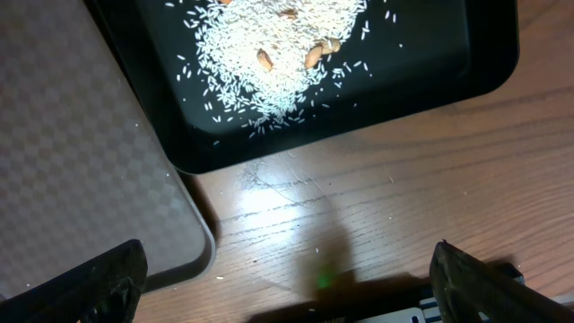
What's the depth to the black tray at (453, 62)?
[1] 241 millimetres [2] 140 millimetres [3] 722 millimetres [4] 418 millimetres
[1]
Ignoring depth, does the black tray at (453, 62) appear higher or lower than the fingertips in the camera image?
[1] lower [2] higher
[2]
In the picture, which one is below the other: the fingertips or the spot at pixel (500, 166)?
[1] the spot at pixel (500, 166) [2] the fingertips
[2]
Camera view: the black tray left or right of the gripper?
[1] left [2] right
[2]
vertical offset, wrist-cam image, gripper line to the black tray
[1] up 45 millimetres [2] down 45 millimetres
[1]
